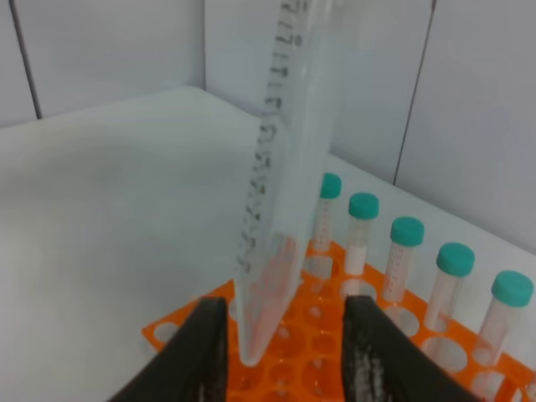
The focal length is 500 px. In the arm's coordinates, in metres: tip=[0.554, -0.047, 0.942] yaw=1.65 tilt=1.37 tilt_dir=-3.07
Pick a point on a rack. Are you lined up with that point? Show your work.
Rack: at (322, 331)
Spot straight below the gripper: below the picture
Gap right in the picture ≈ 0.036 m
Gap up in the picture ≈ 0.148 m
Picture right, in the arm's axes = (cos(yaw), sin(yaw)) = (cos(1.65), sin(1.65)) = (-0.079, 0.997)
Picture up, in the arm's axes = (-sin(yaw), cos(yaw)) = (-0.997, -0.079)
Move = gap right · picture right + gap up · picture up = 0.036 · (-0.079, 0.997) + 0.148 · (-0.997, -0.079) = (-0.150, 0.024) m
Goal = tip + move = (0.554, -0.047) + (-0.150, 0.024) = (0.404, -0.023) m
Length of the move = √((-0.150)² + 0.024²) = 0.152 m
Lined up (within 0.02 m)? 0.152 ≥ 0.02, so no
